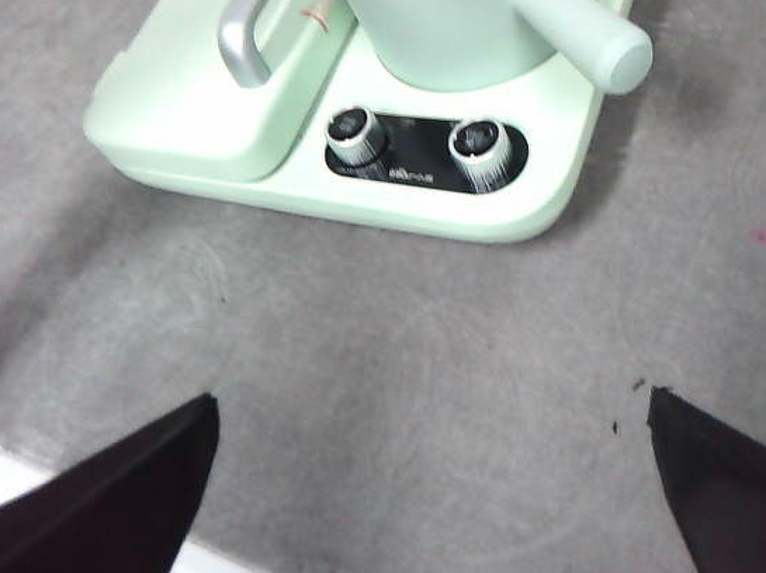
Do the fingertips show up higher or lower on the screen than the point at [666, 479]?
higher

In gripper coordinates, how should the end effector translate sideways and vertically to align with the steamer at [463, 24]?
right by 1.7 cm, up by 6.7 cm

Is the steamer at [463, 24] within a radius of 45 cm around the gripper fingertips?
yes

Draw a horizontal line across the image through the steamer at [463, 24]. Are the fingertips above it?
no

